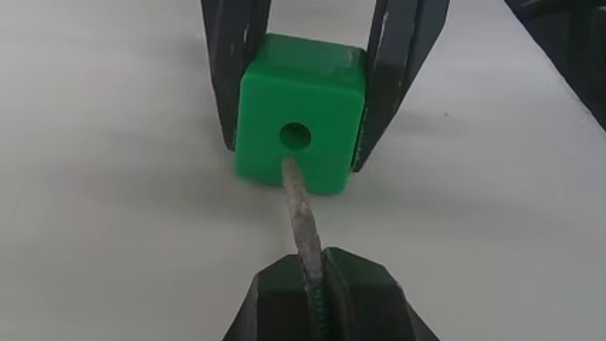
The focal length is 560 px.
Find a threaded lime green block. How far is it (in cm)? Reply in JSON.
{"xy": [303, 85], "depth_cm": 12.2}
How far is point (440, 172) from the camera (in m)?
0.151
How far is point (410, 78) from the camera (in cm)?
12.9
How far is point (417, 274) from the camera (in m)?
0.122
